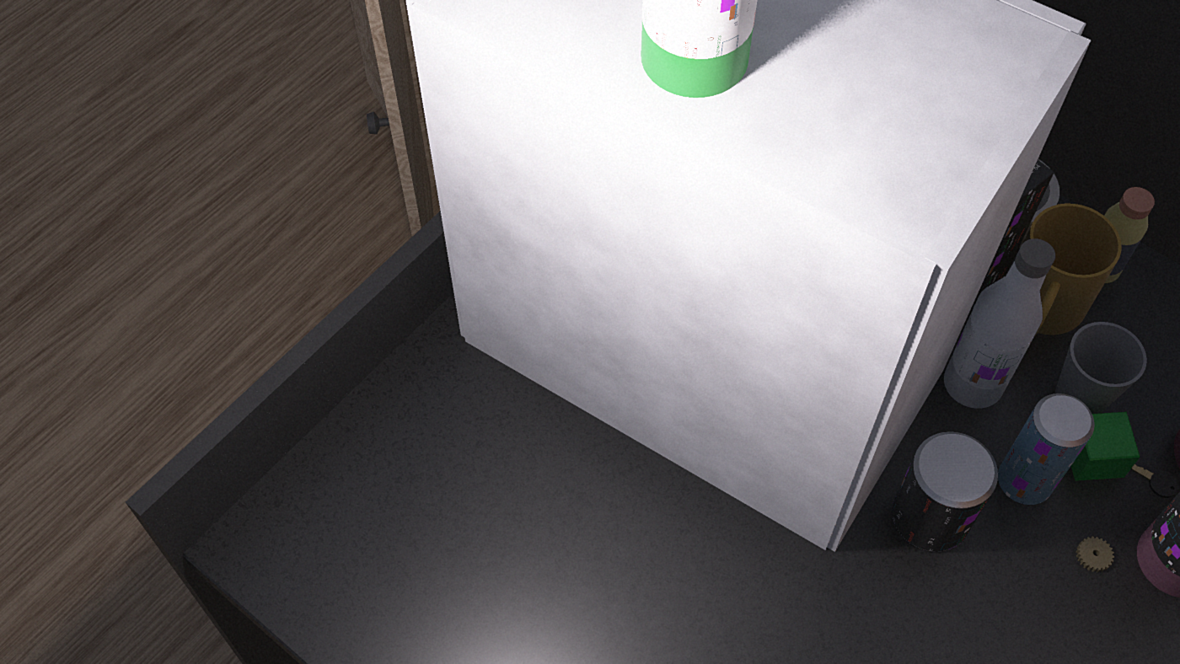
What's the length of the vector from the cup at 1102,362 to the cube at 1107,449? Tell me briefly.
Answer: Roughly 0.10 m.
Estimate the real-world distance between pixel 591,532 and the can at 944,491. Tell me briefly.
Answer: About 0.33 m apart.
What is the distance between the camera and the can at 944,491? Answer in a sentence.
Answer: I'd say 1.20 m.
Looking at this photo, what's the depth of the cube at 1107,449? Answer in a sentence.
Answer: I'd estimate 1.29 m.
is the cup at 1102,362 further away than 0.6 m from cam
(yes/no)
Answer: Yes.
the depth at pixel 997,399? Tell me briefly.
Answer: Looks like 1.37 m.
